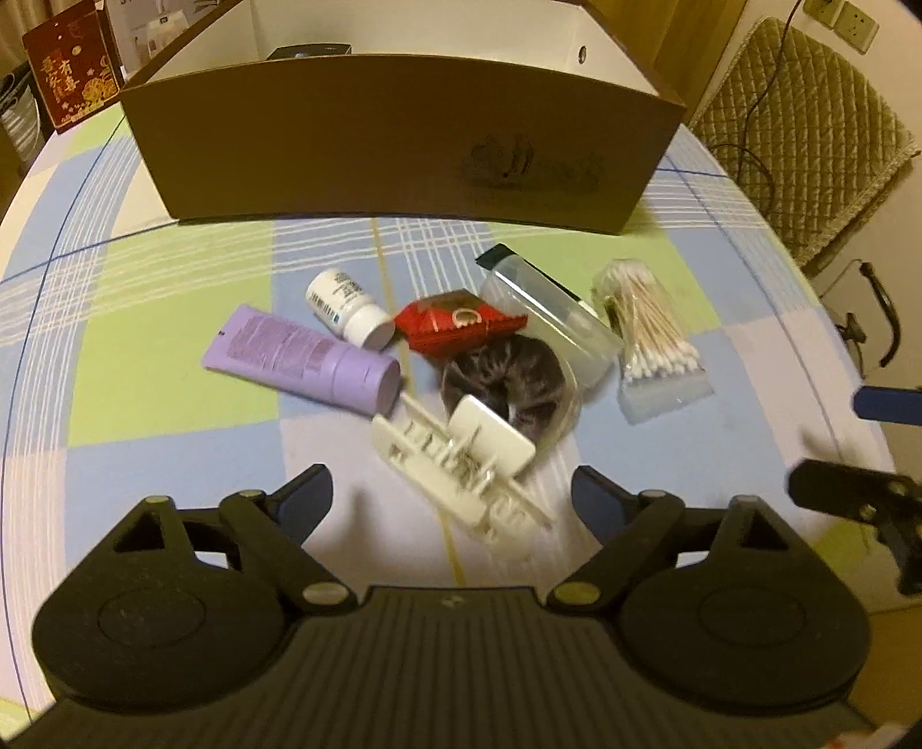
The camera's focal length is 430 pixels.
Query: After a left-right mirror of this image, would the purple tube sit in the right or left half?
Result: right
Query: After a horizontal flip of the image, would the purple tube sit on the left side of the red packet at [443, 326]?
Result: no
